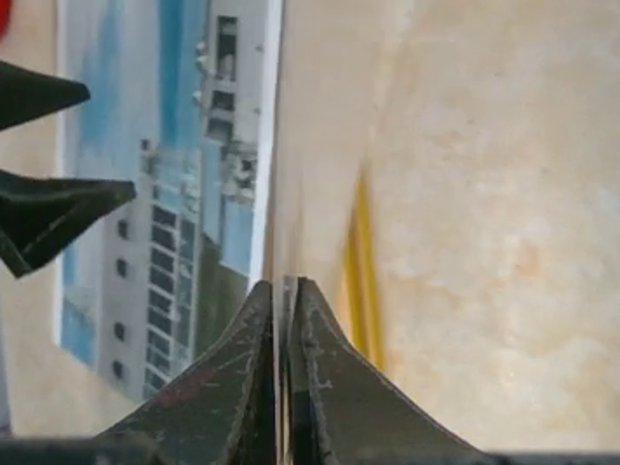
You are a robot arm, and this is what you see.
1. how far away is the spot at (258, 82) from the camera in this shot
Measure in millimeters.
503 millimeters.
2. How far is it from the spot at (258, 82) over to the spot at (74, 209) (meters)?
0.149 meters.
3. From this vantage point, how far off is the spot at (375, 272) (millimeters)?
459 millimeters.
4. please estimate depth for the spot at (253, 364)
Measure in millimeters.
98 millimeters.
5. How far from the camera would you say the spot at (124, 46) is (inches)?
23.9 inches.
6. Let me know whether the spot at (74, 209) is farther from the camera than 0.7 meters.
No.
